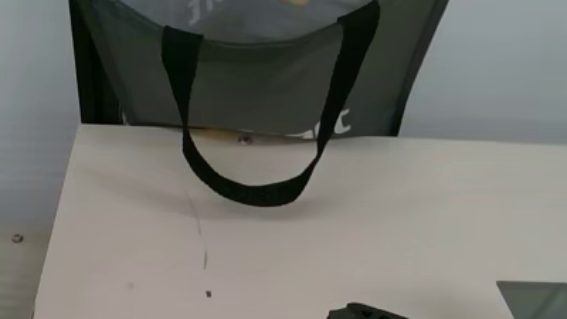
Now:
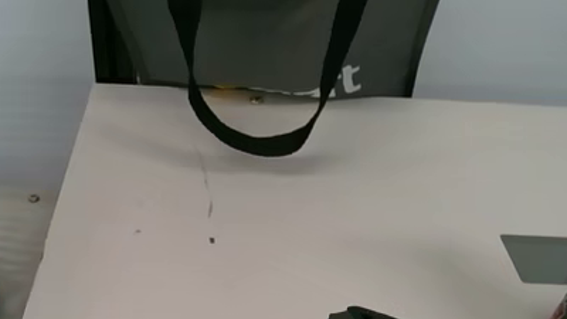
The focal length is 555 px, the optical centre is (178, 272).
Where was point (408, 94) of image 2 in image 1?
[396, 132]
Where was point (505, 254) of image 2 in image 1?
[502, 301]
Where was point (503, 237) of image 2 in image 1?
[500, 283]
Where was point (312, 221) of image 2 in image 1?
[309, 271]
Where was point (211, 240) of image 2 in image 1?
[207, 294]
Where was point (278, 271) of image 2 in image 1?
out of view
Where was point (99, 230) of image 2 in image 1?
[92, 284]
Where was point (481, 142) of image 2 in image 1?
[470, 183]
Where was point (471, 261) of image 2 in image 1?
[469, 310]
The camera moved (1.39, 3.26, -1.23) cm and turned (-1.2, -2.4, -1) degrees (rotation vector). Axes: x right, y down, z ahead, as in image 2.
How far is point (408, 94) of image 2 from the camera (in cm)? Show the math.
Match in image 1: (396, 132)
Lens distortion: small
Corrected for the turn = (396, 132) rotated by (1.2, 2.4, 1) degrees = (427, 121)
Disparity in y = 121 - 94 = 27 px
Pixels from centre = 121 - 272 = -151 px
Depth = (focal length × move down - pixels from centre × move ahead) / disparity = (555 × 3.26 - (-151) × (-1.23)) / 27 = (1809.3 - 185.73) / 27 = 1623.57 / 27 = 60.1 cm
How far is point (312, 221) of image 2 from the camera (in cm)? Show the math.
Match in image 1: (309, 271)
Lens distortion: small
Corrected for the turn = (309, 271) rotated by (1.2, 2.4, 1) degrees = (334, 262)
Disparity in y = 262 - 221 = 41 px
Pixels from centre = 262 - 272 = -10 px
Depth = (focal length × move down - pixels from centre × move ahead) / disparity = (555 × 3.26 - (-10) × (-1.23)) / 41 = (1809.3 - 12.3) / 41 = 1797 / 41 = 43.8 cm
